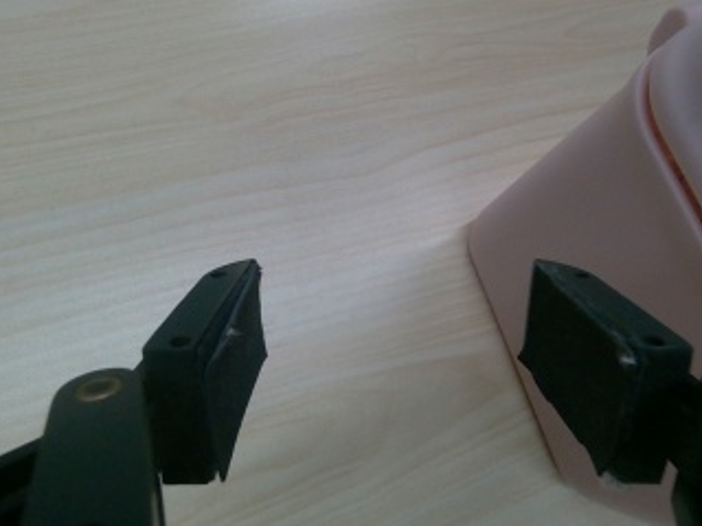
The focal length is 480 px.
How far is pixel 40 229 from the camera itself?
0.209 metres

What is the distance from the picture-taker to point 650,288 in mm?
144

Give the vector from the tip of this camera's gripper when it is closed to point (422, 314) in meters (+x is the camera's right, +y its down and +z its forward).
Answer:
(0.025, 0.017, 0.118)

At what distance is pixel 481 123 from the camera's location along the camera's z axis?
264 millimetres

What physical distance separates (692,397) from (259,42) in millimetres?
248

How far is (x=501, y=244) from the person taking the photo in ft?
0.700

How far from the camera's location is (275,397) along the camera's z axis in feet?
0.690

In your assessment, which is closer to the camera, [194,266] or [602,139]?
[602,139]

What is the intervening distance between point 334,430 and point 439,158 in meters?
0.147

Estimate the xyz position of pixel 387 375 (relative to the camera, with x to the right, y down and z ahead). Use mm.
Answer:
(17, 52, 222)

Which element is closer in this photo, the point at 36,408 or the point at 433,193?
the point at 36,408

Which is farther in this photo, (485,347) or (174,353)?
(485,347)

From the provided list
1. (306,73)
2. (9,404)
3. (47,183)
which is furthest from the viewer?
(306,73)

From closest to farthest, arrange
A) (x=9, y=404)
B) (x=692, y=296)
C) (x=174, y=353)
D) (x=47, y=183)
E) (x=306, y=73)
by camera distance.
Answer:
(x=174, y=353) < (x=692, y=296) < (x=9, y=404) < (x=47, y=183) < (x=306, y=73)

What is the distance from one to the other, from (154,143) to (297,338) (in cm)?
11.6

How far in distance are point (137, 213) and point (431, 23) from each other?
0.635ft

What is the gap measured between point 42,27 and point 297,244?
0.165 m

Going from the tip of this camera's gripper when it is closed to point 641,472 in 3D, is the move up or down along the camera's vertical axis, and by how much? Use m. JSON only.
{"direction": "down", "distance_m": 0.025}

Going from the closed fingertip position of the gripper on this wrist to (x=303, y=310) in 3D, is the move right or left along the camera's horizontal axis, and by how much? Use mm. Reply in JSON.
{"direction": "left", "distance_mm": 31}

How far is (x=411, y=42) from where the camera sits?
0.880ft

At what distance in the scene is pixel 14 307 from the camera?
0.655ft

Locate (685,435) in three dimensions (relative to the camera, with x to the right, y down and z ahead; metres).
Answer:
(0.048, 0.025, 0.068)

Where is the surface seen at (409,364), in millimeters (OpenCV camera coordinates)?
(27, 48, 225)

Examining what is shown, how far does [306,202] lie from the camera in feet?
0.770

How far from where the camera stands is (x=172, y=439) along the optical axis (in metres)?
0.072

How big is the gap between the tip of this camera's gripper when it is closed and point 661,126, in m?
0.085
